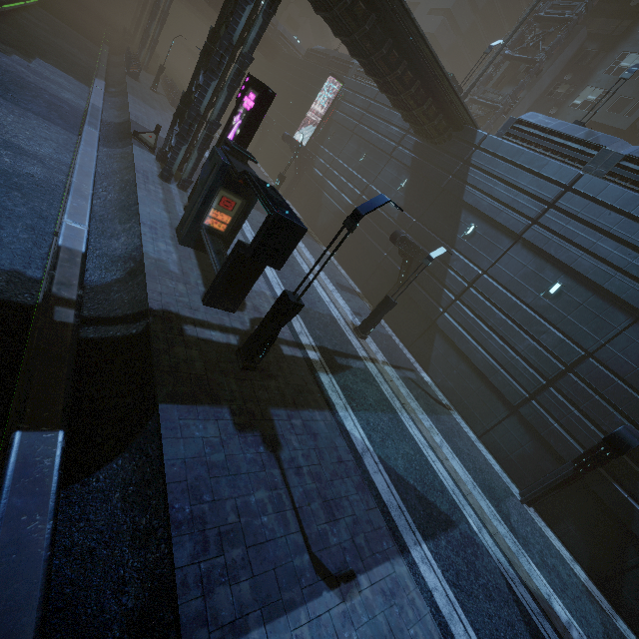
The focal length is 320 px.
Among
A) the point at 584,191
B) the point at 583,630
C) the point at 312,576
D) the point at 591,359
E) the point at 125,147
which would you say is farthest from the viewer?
the point at 125,147

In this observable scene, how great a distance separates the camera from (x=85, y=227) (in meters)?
9.77

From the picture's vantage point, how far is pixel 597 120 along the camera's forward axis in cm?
2714

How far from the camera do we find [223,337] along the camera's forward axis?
923cm

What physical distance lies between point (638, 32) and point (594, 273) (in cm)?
2927

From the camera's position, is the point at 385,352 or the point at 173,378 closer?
the point at 173,378

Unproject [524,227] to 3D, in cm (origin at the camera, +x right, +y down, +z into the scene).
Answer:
(1025, -462, 1597)

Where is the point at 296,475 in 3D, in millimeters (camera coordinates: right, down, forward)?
(-524, 3488, 7133)

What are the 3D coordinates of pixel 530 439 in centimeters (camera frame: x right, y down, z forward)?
(930, 530, 1407)

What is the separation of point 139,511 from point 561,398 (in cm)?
1553

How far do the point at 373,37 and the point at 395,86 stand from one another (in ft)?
9.25

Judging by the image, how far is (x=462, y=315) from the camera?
17.2 metres

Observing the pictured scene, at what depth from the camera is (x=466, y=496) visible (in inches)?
427

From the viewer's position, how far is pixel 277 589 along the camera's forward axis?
17.0 feet

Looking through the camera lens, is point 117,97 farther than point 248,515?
Yes

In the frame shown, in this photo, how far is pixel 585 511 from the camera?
12.4 m

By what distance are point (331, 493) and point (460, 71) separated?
61097mm

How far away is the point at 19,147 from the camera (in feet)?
39.9

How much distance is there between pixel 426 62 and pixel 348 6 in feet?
15.6

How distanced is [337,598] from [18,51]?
106ft

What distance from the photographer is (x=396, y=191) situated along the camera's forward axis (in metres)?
22.7

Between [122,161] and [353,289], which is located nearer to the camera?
[122,161]

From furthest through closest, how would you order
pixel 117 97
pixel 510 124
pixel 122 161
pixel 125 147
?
1. pixel 117 97
2. pixel 510 124
3. pixel 125 147
4. pixel 122 161
